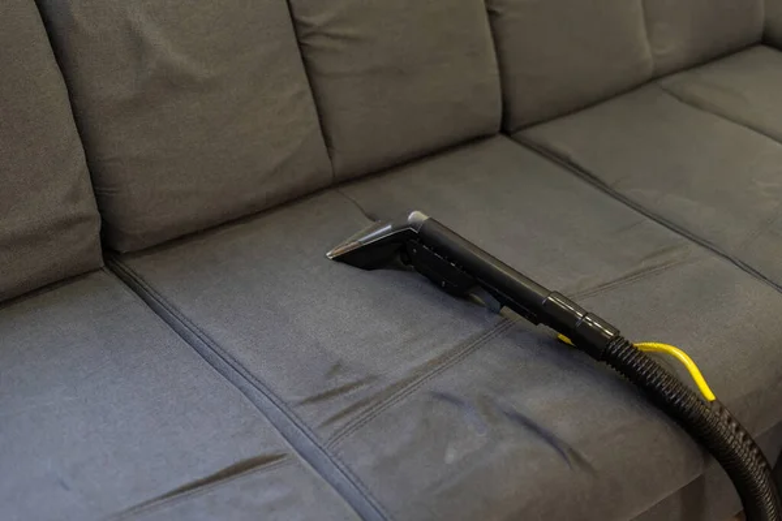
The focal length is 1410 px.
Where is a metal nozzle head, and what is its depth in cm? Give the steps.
Position in the image: (378, 242)
Opposite edges: (333, 259), (428, 218)
Apparent size = √((428 - 333)² + (259 - 218)²) = 103 px
Physical size ≈ 10.5 cm
Distance from the camera = focal length × physical size / apparent size = 1410 × 10.5 / 103 = 143.7 cm
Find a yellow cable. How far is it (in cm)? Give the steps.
Position in the image: (674, 354)
Opposite edges: (558, 335), (716, 396)
Apparent size = √((716 - 558)² + (396 - 335)²) = 169 px
Physical size ≈ 15.7 cm
Distance from the camera = focal length × physical size / apparent size = 1410 × 15.7 / 169 = 131.0 cm
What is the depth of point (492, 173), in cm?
161.4
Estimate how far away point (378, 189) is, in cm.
157.0
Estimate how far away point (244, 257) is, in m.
1.433
